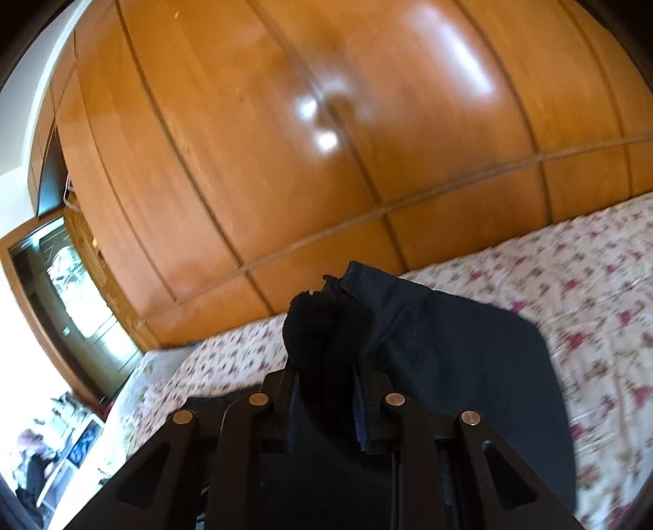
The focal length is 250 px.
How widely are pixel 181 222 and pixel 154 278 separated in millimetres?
319

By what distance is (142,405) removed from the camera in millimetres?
565

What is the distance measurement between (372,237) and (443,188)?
18.9 centimetres

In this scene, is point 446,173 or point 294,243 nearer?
point 446,173

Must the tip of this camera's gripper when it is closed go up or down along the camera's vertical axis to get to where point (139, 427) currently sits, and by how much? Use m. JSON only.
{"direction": "down", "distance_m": 0.361}

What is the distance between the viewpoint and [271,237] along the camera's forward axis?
1.960 feet

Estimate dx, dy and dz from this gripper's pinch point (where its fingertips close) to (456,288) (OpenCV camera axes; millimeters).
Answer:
(229, -28, 264)

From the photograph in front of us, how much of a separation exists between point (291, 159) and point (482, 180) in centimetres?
40.4

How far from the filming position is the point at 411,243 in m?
0.518

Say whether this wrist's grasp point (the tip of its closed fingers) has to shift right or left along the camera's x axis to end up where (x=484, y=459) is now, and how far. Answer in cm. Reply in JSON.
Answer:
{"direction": "right", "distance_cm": 4.2}

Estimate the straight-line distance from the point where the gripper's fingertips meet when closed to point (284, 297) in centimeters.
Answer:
56.2

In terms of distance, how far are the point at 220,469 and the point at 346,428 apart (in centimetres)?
6.7

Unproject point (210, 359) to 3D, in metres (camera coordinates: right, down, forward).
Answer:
(-0.321, 0.215, 0.633)

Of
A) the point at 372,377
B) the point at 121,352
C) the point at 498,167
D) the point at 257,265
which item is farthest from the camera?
the point at 121,352

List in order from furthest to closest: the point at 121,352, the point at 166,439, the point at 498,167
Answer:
the point at 121,352 → the point at 498,167 → the point at 166,439

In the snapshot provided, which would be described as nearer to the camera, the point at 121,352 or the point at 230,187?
the point at 230,187

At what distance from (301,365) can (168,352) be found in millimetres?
1044

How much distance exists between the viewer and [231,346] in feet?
2.100

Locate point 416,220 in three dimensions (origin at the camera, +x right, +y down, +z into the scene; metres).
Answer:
(0.194, -0.132, 0.489)

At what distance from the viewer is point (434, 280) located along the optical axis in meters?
0.447

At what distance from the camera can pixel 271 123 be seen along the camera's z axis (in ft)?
1.472

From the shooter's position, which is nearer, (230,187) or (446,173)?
(446,173)

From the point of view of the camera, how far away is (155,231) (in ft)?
2.228

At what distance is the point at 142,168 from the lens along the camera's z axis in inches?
22.37

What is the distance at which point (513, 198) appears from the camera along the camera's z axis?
39.8 centimetres

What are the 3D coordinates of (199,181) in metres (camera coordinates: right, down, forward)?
(-0.325, -0.267, 0.556)

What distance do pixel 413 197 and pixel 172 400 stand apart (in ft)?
2.502
